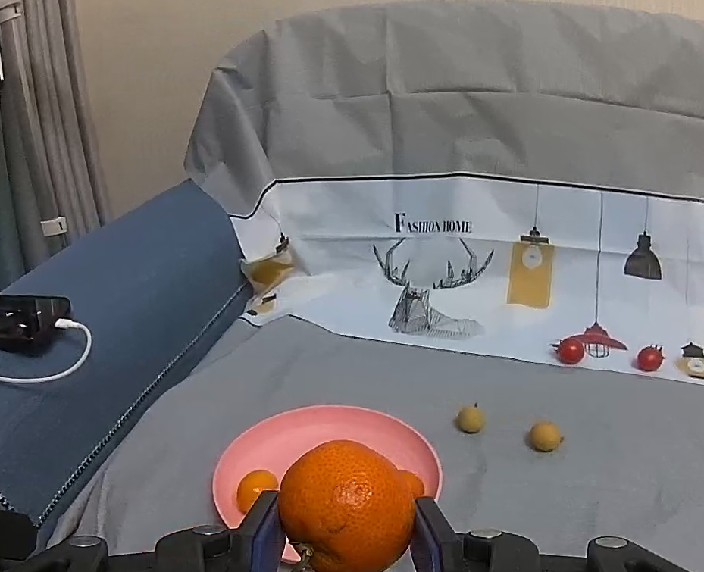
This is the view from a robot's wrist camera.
Comparing the point at column 633, row 61 and the point at column 135, row 459, the smaller distance from the camera belongs to the point at column 135, row 459.
Looking at the point at column 147, row 357 and the point at column 534, row 57, the one further back is the point at column 534, row 57.
The depth of the point at column 549, row 320 is twenty-nine inches.
Looking through the camera, the point at column 158, row 139 is about forty-five inches away.
The distance from the point at column 147, row 357 to the point at column 158, row 139 is twenty-eight inches.
From the lens, the point at column 499, row 92 is about thirty inches away.
